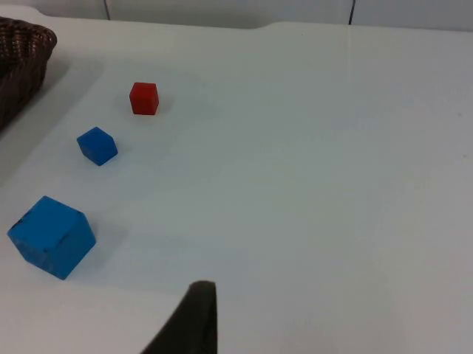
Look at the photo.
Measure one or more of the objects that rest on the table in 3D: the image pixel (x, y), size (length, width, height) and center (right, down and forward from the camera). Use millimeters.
- small blue cube: [54, 237]; [52, 50, 51]; [-174, 62, 433] mm
- small blue cube: [98, 146]; [31, 30, 29]; [-162, -34, 532] mm

